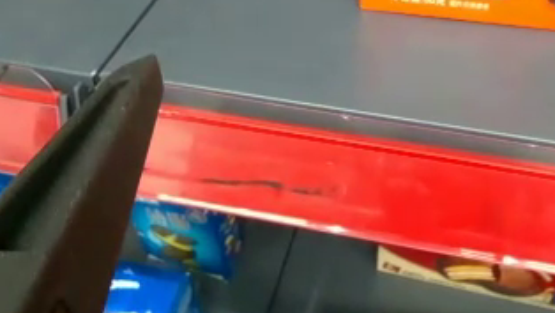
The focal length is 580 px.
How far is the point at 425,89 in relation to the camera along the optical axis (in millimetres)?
227

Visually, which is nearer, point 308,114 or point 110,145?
point 110,145

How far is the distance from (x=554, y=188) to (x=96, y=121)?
16.2 cm

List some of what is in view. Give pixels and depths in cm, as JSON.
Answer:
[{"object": "red rail", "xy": [400, 175], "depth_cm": 21.6}]

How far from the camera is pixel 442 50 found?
0.242 m

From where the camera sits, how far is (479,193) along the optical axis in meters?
0.210

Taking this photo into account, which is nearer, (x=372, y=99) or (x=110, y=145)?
(x=110, y=145)

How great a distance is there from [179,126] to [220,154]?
20 mm

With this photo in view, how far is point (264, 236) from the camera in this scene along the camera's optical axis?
2.260 ft

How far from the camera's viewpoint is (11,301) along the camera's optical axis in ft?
0.238

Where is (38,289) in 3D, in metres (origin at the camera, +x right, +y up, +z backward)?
(-0.028, -0.016, -0.075)

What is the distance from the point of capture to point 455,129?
8.34 inches

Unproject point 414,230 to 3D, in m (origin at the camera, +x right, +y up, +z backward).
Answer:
(0.053, -0.029, -0.225)

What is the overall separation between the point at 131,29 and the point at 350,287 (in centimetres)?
44.8

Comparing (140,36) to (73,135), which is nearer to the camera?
(73,135)

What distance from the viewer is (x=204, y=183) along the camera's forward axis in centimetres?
24.5

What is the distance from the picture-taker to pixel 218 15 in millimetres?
267

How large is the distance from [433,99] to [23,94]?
169mm
